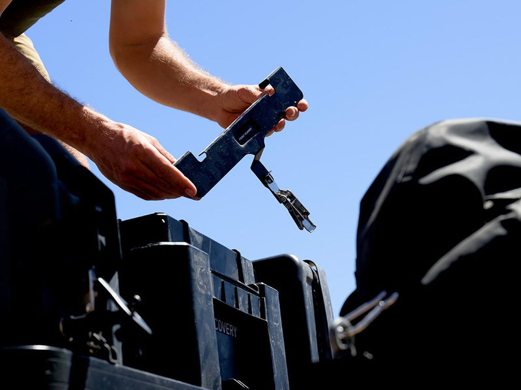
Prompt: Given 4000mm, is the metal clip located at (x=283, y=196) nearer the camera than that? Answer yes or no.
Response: Yes.

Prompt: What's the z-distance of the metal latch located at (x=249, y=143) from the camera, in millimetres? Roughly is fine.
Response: 1614

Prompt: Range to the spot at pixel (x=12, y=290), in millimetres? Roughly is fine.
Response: 1039

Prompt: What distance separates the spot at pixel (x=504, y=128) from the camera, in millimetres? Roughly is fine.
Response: 1033

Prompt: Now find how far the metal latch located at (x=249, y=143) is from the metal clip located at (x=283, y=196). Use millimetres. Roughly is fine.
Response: 101

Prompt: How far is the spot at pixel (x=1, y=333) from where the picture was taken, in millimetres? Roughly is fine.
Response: 1033

